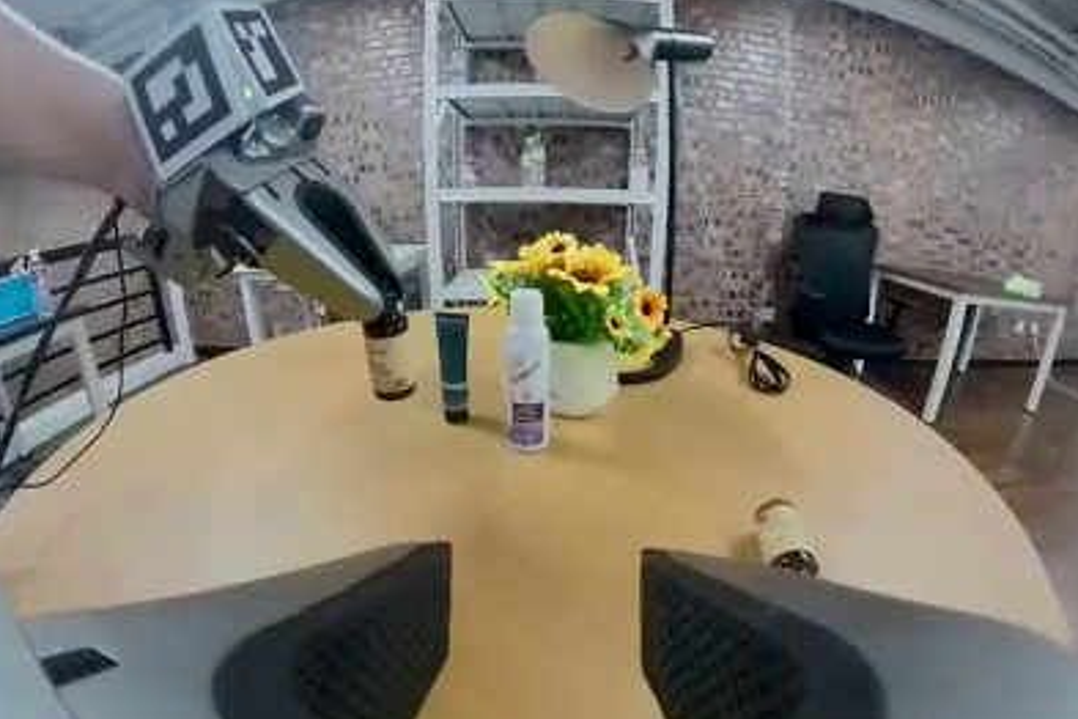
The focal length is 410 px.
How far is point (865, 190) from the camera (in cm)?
216.8
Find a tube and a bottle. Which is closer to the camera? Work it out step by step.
Tube: pixel (448, 322), depth ≈ 38.1 cm
Bottle: pixel (528, 341), depth ≈ 33.0 cm
Compare the depths: 33.0 < 38.1
Answer: bottle
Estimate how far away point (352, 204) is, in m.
0.253
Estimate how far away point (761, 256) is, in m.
2.326
